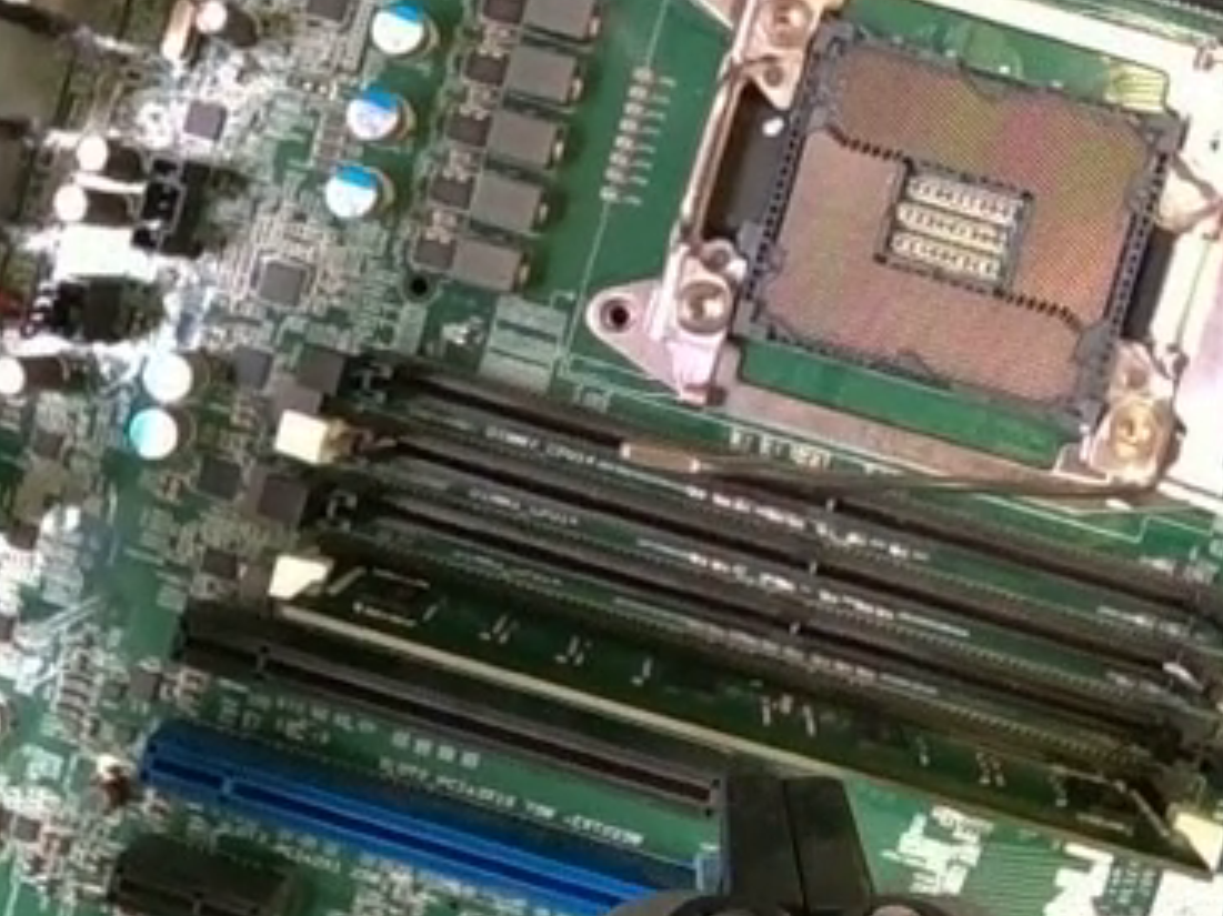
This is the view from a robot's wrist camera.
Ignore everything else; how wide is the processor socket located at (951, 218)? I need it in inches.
The width of the processor socket located at (951, 218) is 2.3 in.
